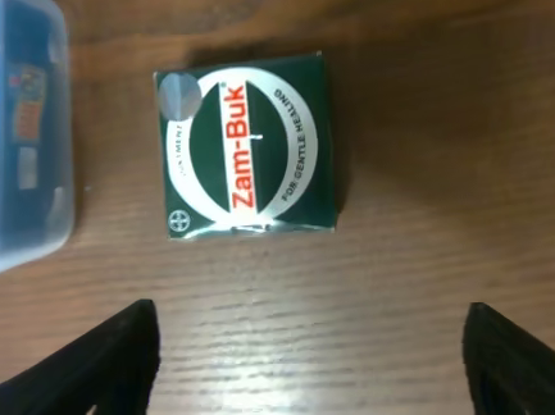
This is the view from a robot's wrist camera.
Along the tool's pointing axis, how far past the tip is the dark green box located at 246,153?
About 6.6 cm.

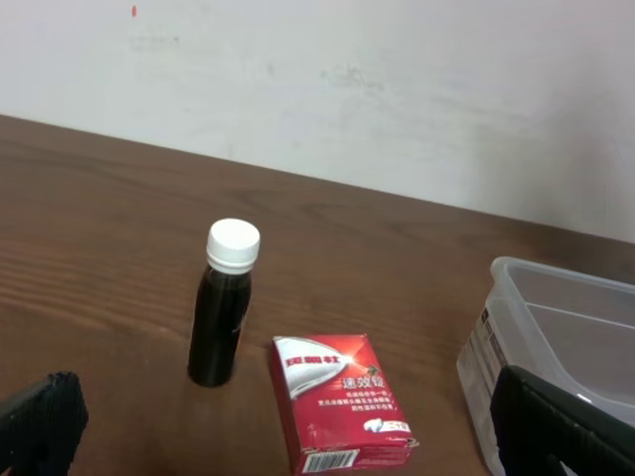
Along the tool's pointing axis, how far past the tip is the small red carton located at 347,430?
About 10.0 cm.

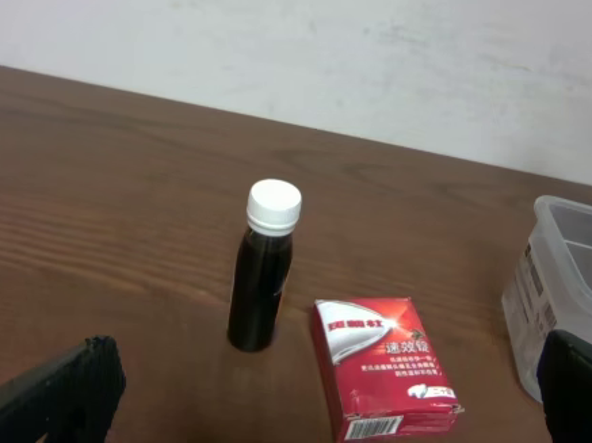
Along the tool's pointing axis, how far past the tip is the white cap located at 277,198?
About 14.4 cm.

